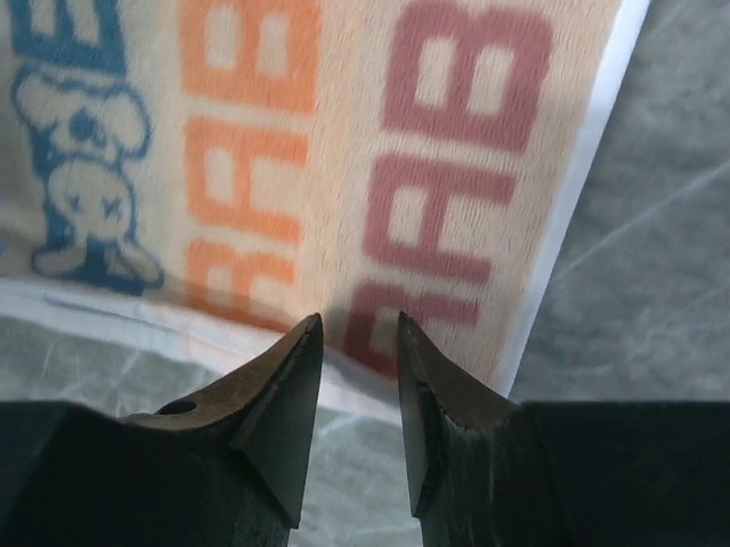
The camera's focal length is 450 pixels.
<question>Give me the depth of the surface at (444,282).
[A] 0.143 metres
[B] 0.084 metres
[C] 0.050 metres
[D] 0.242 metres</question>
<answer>[A]</answer>
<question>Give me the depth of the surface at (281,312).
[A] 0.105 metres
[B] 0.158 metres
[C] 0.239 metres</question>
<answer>[B]</answer>
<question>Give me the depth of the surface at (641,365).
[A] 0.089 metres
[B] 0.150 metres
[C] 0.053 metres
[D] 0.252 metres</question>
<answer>[B]</answer>
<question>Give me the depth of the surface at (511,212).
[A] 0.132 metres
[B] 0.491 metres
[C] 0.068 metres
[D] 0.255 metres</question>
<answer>[A]</answer>
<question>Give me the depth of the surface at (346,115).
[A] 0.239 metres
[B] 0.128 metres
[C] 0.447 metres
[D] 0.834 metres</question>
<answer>[B]</answer>
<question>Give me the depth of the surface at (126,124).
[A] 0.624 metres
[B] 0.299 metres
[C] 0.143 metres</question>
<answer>[C]</answer>
